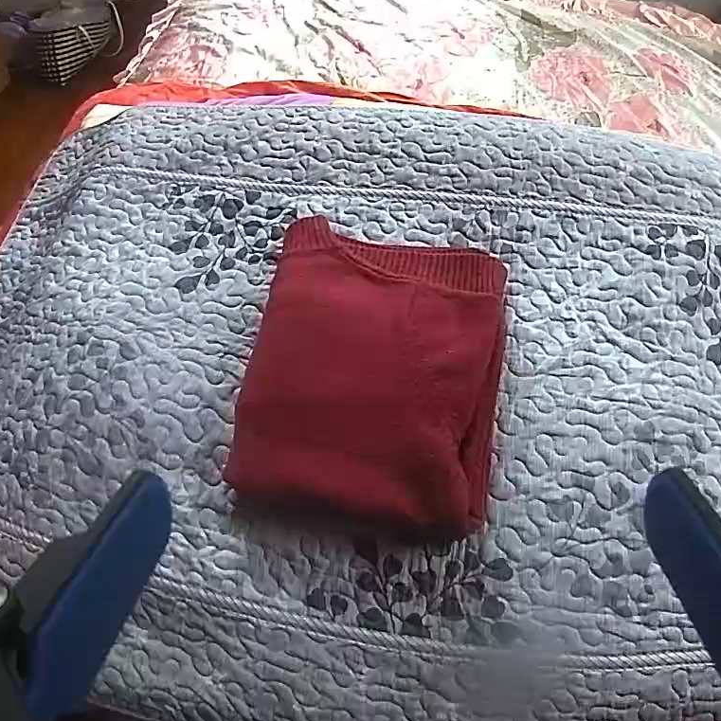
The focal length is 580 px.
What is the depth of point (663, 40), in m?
1.253
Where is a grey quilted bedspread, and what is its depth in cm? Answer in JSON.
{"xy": [529, 650], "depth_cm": 45.1}
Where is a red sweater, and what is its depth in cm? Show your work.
Pixel: (366, 403)
Edge pixels: (253, 351), (495, 399)
Size in pixels = sqrt((495 - 253)^2 + (399 - 351)^2) = 247 px
Actual size ≈ 24.0 cm
Depth = focal length * actual size / size in pixels = 580 * 24.0 / 247 = 56.4 cm
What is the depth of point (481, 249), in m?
0.657
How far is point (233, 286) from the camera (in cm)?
64.9
